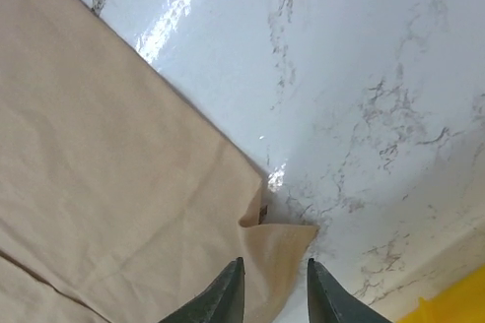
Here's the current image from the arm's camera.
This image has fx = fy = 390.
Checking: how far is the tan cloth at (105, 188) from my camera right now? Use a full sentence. The tan cloth at (105, 188) lies at roughly 21.7 cm from the camera.
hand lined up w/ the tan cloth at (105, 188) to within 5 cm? no
